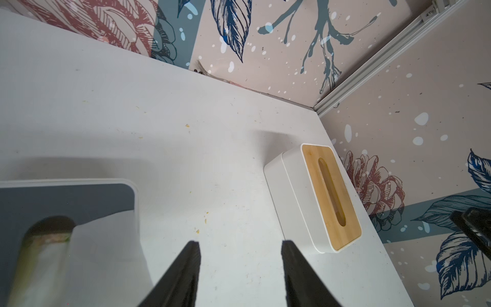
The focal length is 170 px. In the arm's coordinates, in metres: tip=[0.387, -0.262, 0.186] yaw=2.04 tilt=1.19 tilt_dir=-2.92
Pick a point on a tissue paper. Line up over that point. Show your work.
Tissue paper: at (106, 239)
Going straight down, the gripper lands at: (167, 271)
Gap right in the image ≈ -0.071 m
Gap up in the image ≈ 0.016 m
Image right, in the arm's axes = (cos(yaw), sin(yaw)) = (cos(2.04), sin(2.04)) = (-0.452, 0.892)
Image up, in the arm's axes = (-sin(yaw), cos(yaw)) = (-0.892, -0.452)
Move = gap right · image right + gap up · image up = -0.071 · (-0.452, 0.892) + 0.016 · (-0.892, -0.452) = (0.018, -0.071) m
Goal = tip + move = (0.387, -0.262) + (0.018, -0.071) = (0.405, -0.333) m
Length of the move = √(0.018² + (-0.071)²) = 0.073 m
Lined up before moving (within 0.02 m)? 0.073 ≥ 0.02, so no
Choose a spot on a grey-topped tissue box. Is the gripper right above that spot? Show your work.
Grey-topped tissue box: at (66, 199)
Going straight down, the gripper lands at: (167, 271)
Gap right in the image ≈ -0.111 m
Gap up in the image ≈ 0.042 m
Image right, in the arm's axes = (cos(yaw), sin(yaw)) = (cos(2.04), sin(2.04)) = (-0.452, 0.892)
Image up, in the arm's axes = (-sin(yaw), cos(yaw)) = (-0.892, -0.452)
Move = gap right · image right + gap up · image up = -0.111 · (-0.452, 0.892) + 0.042 · (-0.892, -0.452) = (0.013, -0.118) m
Goal = tip + move = (0.387, -0.262) + (0.013, -0.118) = (0.400, -0.380) m
Length of the move = √(0.013² + (-0.118)²) = 0.119 m
Lined up (within 0.02 m)? 0.119 ≥ 0.02, so no
